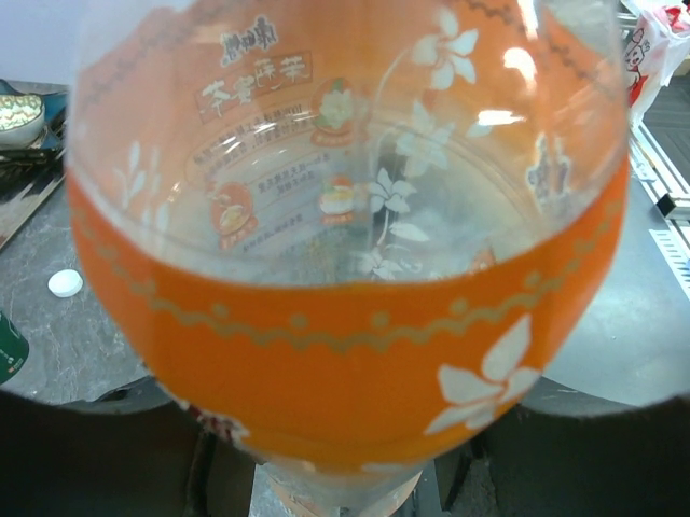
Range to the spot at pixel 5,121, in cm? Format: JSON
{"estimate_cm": 60}

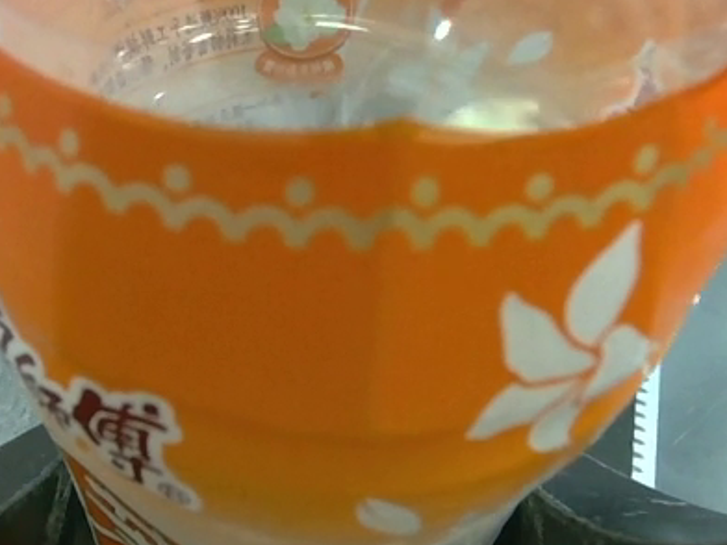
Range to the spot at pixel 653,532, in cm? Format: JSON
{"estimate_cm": 7}

